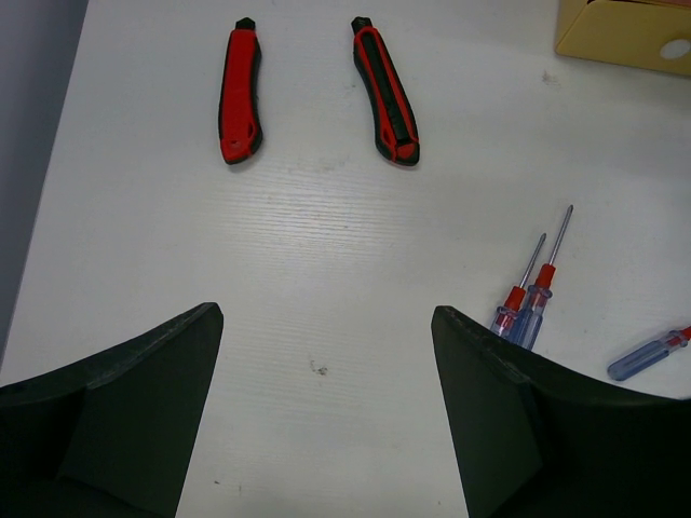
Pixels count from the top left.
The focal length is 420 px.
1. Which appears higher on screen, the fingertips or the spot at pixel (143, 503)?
The fingertips
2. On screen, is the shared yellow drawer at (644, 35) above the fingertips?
Yes
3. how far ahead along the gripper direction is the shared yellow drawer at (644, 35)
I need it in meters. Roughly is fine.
Around 0.31 m
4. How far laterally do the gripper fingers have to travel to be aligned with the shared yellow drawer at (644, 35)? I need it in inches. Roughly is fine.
11 in right
